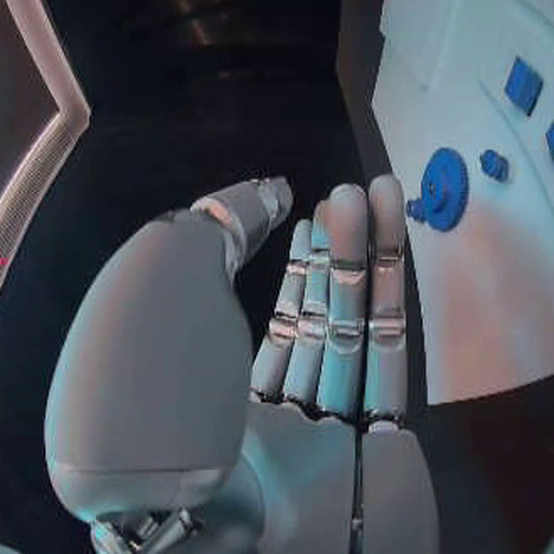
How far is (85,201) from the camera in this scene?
2.627 ft

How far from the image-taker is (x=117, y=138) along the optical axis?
94.1cm

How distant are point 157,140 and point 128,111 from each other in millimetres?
403

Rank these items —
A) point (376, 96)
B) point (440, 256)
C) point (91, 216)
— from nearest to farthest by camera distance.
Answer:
point (440, 256) < point (376, 96) < point (91, 216)

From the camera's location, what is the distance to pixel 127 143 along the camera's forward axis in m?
0.921

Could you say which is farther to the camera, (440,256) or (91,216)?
(91,216)

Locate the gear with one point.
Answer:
(445, 186)

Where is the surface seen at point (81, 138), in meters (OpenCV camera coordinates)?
(-1.176, -0.694, 0.969)

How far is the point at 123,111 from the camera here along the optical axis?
102.5 cm

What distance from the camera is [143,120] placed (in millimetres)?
979

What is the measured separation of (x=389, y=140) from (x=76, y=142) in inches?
63.68

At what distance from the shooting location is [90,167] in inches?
34.53

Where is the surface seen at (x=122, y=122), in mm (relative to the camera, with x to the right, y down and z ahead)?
(-860, -721, 992)

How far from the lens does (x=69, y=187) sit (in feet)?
2.734

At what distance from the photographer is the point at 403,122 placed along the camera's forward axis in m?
0.240

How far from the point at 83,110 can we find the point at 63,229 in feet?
2.532

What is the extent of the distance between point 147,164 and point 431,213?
1.049m

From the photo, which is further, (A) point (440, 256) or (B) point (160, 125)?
(B) point (160, 125)
